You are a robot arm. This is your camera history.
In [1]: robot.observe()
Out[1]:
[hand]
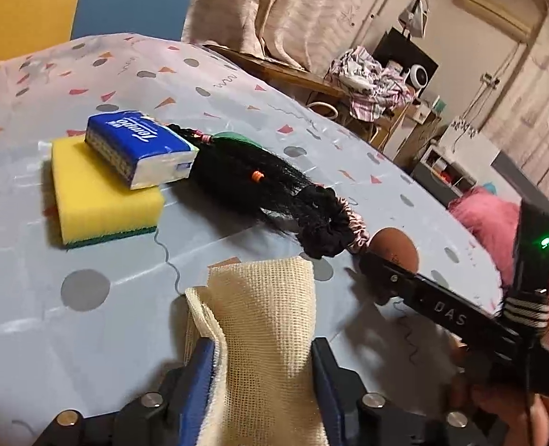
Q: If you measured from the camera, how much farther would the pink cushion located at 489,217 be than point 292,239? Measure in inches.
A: Roughly 23.2 inches.
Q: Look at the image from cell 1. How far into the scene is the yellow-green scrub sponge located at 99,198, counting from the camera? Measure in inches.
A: Roughly 6.0 inches.
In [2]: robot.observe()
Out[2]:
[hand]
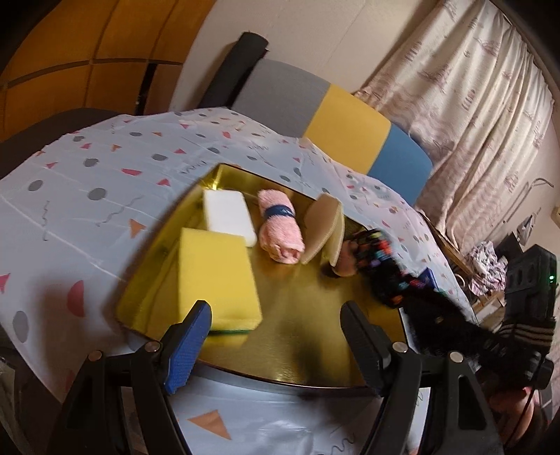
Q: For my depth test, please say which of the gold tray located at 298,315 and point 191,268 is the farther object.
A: The gold tray located at 298,315.
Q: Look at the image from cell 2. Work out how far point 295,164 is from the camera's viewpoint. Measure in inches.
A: Roughly 23.6 inches.
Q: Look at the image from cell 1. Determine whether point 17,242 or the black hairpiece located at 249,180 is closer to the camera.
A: Point 17,242.
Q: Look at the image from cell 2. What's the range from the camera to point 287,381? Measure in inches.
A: Roughly 6.6 inches.
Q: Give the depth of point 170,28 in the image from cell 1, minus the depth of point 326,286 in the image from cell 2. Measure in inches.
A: 18.3 inches.
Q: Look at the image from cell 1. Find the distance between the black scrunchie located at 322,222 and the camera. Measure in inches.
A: Roughly 9.4 inches.
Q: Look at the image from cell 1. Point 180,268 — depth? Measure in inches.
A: Roughly 6.8 inches.
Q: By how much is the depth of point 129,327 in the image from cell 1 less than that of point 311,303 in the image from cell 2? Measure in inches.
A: 4.9 inches.
